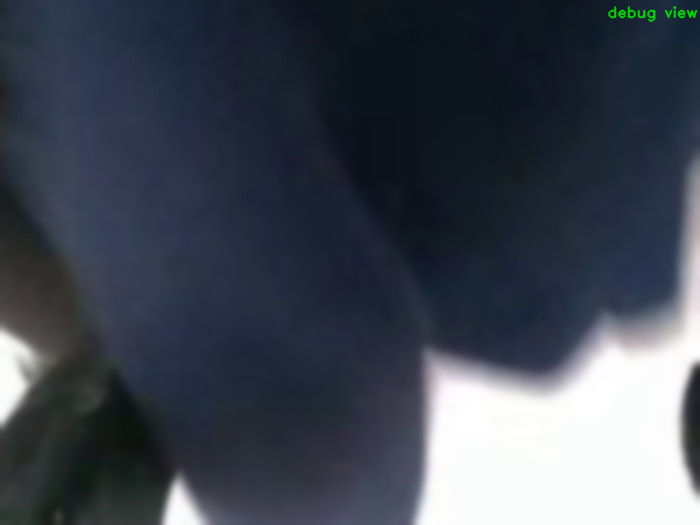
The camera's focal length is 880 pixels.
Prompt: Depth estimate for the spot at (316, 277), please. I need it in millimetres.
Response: 79 millimetres

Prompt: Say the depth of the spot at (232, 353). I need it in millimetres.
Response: 78 millimetres

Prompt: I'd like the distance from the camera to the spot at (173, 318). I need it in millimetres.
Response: 76 millimetres

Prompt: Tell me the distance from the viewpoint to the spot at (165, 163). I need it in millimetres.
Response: 72 millimetres

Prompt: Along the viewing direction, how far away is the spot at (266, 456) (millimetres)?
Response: 85 millimetres

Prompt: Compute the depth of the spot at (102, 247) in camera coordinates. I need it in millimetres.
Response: 75 millimetres

